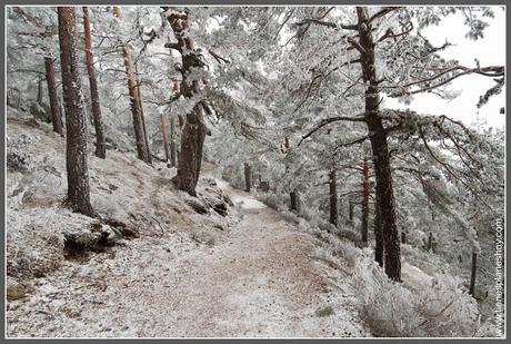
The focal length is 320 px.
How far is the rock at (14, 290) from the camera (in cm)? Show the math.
Opposite edges: (11, 278), (11, 300)
True size ≈ 31.2 cm
Size in the image = 300 - 278 = 22 px
Depth = focal length × true size / size in the image = 320 × 31.2 / 22 = 453.8 cm
